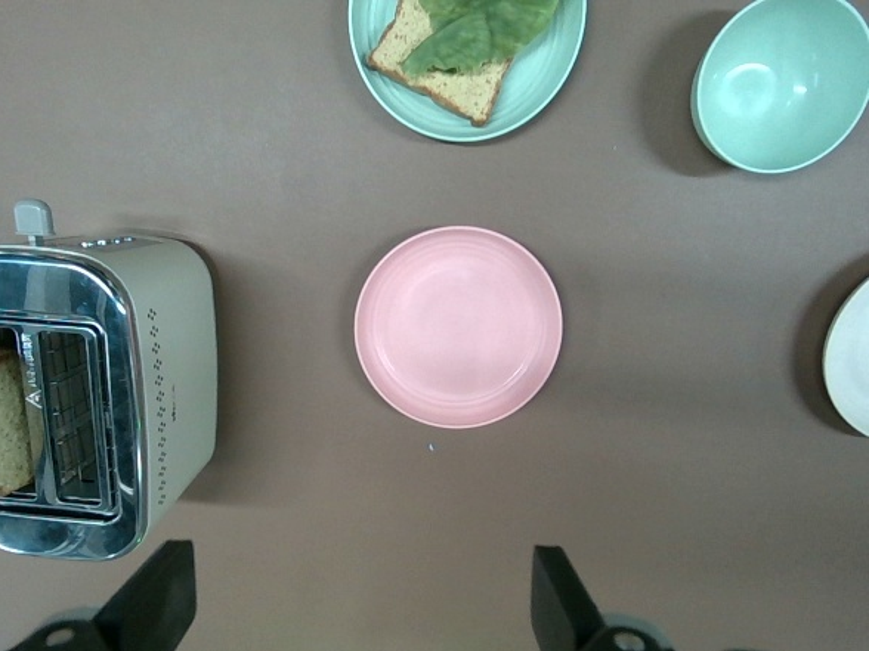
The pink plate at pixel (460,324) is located 42 centimeters from the end effector's fingertips.
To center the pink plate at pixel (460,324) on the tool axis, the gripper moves 7 centimeters right and 6 centimeters up.
